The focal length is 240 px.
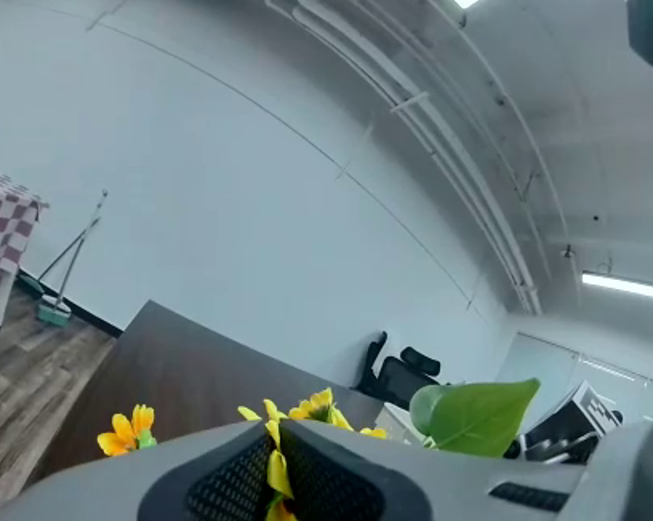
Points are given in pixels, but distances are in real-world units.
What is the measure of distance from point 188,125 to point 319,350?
212.0cm

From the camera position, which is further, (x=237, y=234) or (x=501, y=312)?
(x=501, y=312)

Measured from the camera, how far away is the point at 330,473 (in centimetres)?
6.0

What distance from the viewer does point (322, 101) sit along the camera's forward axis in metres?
1.96

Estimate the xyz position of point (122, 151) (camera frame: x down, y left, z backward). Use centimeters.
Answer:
(-83.8, 138.3, -128.2)

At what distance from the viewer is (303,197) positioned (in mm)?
1921

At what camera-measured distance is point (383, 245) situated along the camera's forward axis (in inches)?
90.64

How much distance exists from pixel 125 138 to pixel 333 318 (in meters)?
2.20

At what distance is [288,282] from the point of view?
1.90 m

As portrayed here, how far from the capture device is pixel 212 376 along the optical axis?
0.40 m

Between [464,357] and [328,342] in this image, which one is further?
[464,357]

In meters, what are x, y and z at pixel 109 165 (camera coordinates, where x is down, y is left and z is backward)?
(-0.736, 1.467, -1.245)

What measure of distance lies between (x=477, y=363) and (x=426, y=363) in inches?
85.51

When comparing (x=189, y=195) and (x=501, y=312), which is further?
(x=501, y=312)

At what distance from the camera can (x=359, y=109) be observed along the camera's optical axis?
6.952 ft

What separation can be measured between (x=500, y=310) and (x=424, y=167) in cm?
261.5

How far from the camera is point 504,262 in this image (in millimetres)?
2777

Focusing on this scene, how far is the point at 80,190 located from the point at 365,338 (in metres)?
2.68

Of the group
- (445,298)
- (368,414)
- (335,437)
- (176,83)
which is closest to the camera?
(335,437)

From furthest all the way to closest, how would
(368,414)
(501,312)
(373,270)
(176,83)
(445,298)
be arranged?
(501,312)
(445,298)
(373,270)
(176,83)
(368,414)

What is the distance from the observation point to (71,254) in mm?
1126

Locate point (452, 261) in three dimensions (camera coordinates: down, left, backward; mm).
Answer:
(-16, -1491, -2793)

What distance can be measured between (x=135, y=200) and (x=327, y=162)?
59.66 inches
